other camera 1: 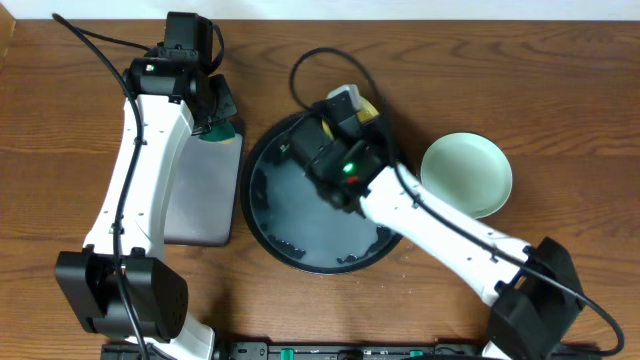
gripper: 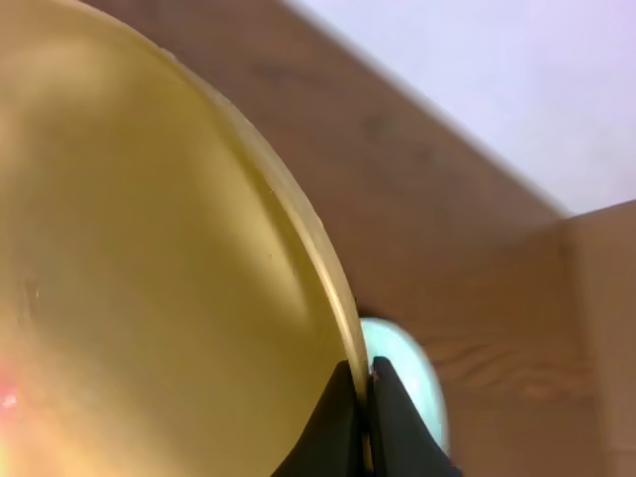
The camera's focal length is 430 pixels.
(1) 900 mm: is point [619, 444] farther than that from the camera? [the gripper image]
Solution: No.
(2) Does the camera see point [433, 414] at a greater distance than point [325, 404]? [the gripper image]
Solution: Yes.
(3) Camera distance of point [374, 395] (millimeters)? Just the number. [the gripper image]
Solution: 75
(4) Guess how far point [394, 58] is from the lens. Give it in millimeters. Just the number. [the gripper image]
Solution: 491
